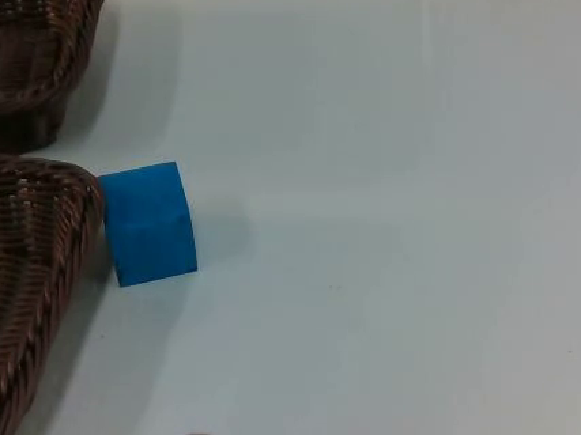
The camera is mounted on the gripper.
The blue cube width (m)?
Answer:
0.047
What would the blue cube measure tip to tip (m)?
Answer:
0.067
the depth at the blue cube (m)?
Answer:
0.470
